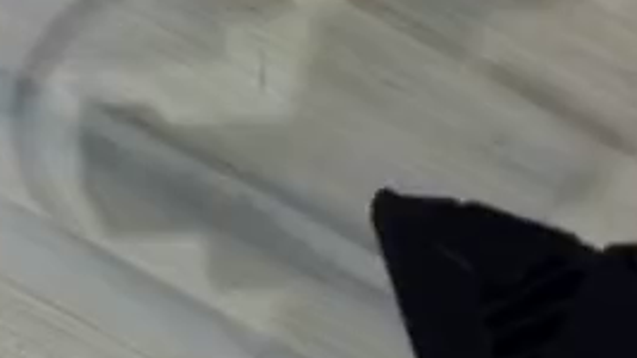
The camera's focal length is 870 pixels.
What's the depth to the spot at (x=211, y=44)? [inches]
Around 14.1 in

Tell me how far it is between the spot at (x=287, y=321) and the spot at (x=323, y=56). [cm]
Around 12.0 cm

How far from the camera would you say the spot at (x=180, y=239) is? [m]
Around 0.382 m

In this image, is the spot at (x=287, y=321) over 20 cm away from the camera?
Yes

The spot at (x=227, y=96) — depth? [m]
Around 0.365 m

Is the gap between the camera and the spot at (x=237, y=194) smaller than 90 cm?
Yes

